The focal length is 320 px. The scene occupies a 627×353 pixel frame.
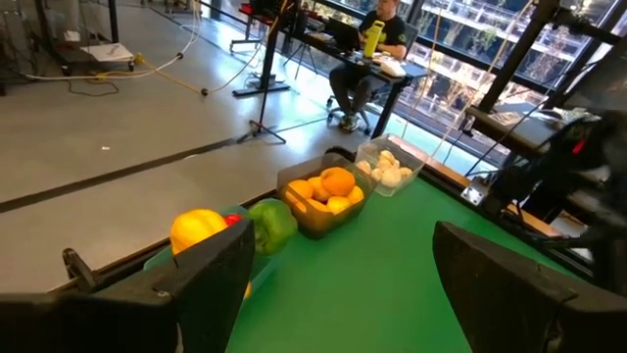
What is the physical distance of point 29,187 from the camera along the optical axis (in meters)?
1.575

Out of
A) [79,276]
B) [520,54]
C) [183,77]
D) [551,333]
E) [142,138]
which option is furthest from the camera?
[183,77]

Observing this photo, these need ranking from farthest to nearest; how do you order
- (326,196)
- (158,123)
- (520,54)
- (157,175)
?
(158,123)
(157,175)
(520,54)
(326,196)

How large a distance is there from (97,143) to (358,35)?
1.914m

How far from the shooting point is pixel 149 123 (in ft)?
7.448

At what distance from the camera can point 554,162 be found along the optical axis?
0.660 meters

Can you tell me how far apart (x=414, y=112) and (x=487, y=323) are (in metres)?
3.583

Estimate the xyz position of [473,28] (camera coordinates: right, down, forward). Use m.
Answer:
(1.448, -1.385, 2.897)

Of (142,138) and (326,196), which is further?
(142,138)

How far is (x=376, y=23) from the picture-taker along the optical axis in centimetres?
230.6

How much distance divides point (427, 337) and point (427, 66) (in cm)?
320.2

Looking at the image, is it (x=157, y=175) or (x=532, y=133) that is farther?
(x=157, y=175)

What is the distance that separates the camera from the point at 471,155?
10.386 feet

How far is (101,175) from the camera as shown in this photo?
5.778 feet

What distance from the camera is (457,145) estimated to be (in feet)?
10.647

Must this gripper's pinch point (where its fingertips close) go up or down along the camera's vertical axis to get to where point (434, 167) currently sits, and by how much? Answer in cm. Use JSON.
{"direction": "up", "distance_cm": 5.6}

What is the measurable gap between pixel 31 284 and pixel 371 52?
2.285 m

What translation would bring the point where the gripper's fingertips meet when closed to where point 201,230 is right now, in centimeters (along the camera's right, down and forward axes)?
(-16.0, 4.8, 30.2)

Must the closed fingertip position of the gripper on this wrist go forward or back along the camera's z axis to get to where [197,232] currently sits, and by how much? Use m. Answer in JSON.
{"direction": "forward", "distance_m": 0.300}

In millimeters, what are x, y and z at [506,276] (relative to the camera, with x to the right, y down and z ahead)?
(44, 22, 73)

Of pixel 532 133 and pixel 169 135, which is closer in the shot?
pixel 532 133

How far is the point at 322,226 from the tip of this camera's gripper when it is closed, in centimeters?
48.8

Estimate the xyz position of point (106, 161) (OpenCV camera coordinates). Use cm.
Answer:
(-124.2, -10.8, 186.1)

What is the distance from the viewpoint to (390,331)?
49.6 cm

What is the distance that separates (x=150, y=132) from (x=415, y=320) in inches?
86.37

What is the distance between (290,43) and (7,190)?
2761 mm

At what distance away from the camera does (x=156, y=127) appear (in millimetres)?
2248
